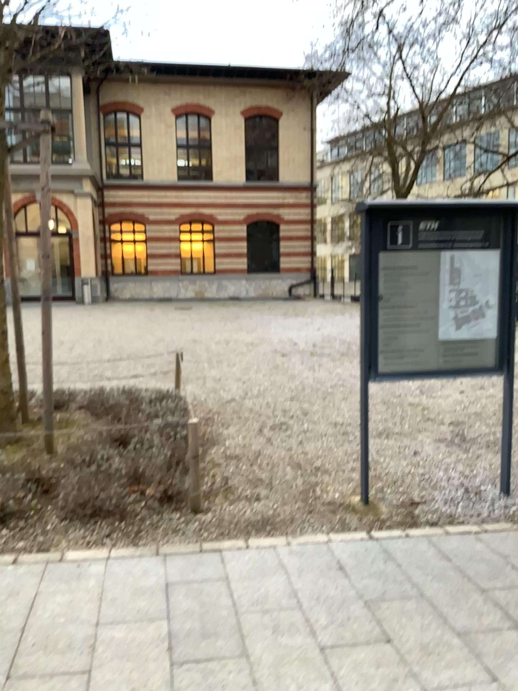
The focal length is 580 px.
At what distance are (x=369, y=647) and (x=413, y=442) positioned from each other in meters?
2.69

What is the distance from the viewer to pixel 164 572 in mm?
2900

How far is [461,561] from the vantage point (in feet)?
10.1

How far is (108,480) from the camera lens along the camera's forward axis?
3.88 meters

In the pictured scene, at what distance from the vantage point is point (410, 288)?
380cm

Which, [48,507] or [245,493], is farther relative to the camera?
[245,493]

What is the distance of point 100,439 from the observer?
457 cm

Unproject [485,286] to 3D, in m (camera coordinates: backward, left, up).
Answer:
(-3.86, -1.52, 0.35)

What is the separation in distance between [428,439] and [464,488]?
33.5 inches

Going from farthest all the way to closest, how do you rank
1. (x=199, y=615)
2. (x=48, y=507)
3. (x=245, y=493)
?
(x=245, y=493) > (x=48, y=507) > (x=199, y=615)

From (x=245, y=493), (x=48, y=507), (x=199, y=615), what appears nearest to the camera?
(x=199, y=615)

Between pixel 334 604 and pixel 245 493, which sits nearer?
pixel 334 604

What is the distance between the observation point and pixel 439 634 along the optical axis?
243cm

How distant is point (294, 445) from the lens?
482cm

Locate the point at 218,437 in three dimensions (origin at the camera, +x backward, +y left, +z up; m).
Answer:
(-4.95, 0.34, -0.85)

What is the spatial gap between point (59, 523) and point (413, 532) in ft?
6.92

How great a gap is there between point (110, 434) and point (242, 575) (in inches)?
83.6

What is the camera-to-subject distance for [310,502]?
3.82m

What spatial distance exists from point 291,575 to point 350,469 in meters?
1.60

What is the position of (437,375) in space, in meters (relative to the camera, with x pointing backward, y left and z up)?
(-3.89, -1.21, -0.25)

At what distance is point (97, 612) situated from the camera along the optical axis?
2531 mm

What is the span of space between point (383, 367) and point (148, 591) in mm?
1978
